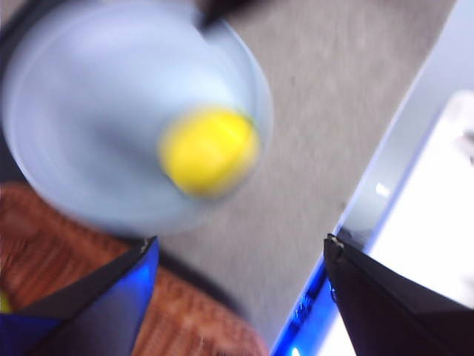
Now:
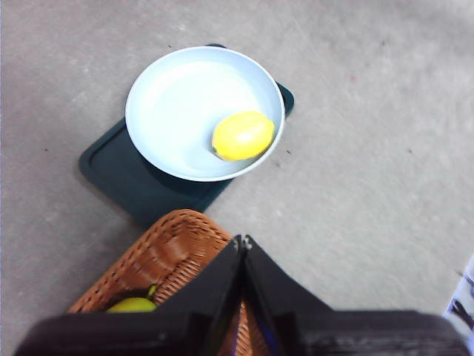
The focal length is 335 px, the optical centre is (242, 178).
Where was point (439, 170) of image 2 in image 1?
[325, 102]
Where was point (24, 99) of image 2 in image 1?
out of view
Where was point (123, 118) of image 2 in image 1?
out of view
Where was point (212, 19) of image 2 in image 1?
out of view
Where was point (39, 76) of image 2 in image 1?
out of view
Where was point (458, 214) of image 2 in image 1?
[344, 149]
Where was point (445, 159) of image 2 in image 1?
[332, 88]
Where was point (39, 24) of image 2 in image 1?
out of view
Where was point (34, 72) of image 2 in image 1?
out of view
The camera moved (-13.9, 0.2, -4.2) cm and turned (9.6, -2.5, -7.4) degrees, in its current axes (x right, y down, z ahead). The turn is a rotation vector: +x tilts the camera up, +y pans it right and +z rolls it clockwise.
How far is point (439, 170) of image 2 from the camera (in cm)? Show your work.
In image 1: (325, 102)
Lens distortion: small
Without the rotation = (325, 102) rotated by (-9.6, 2.5, 7.4) degrees = (344, 171)
Disparity in x = 344 − 439 = -95 px
Pixels from centre = 344 − 242 = 102 px
Depth = (focal length × move right − pixels from centre × move ahead) / disparity = (335 × (-13.9) − 102 × (-4.2)) / (-95) = (-4656.5 − (-428.4)) / (-95) = -4228.1 / (-95) = 44.5 cm
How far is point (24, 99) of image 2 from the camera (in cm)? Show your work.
In image 1: out of view, so can't triangulate
Depth ≈ 46.2 cm
